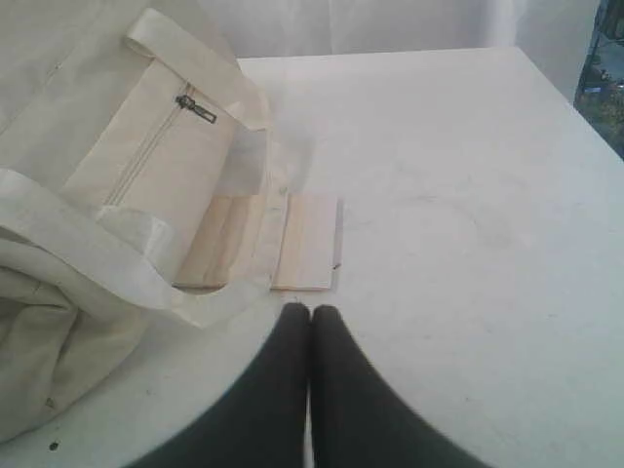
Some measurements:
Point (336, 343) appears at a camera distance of 0.10 metres.
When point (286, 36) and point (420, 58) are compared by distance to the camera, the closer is point (420, 58).
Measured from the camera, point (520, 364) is 0.28 metres away.
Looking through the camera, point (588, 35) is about 0.72 metres away.
